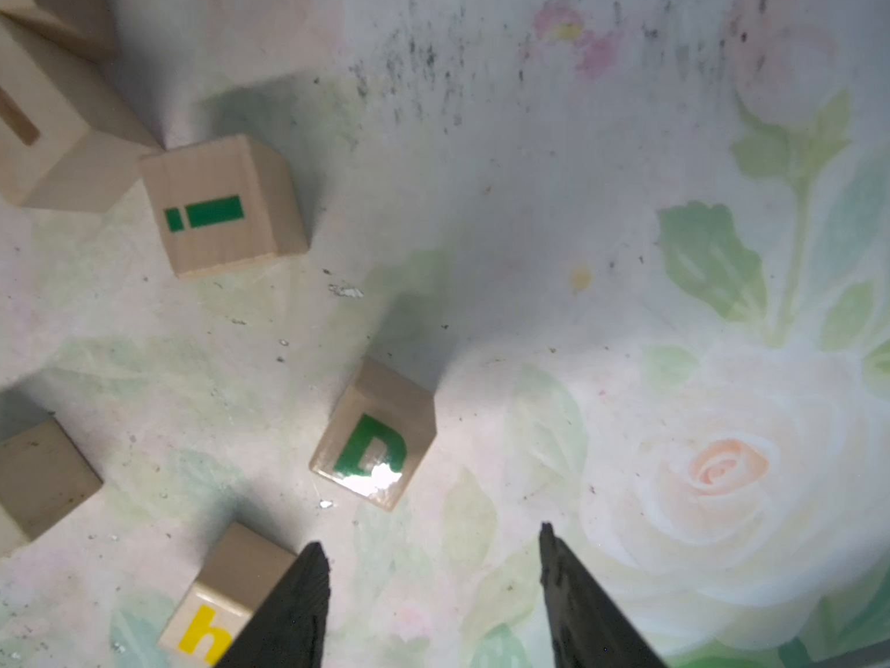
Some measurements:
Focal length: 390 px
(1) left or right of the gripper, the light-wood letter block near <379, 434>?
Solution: left
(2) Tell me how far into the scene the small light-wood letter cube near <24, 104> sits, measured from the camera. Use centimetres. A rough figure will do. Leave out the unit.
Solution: 10
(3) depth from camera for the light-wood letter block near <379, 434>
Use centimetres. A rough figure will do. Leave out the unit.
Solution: 12
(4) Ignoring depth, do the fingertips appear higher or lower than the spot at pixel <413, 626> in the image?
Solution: higher
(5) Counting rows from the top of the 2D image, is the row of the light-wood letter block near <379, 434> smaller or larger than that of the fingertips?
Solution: smaller
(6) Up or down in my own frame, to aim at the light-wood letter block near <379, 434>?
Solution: up
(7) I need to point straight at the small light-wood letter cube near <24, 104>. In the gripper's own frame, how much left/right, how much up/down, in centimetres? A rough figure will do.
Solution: 10 to the left and 9 up
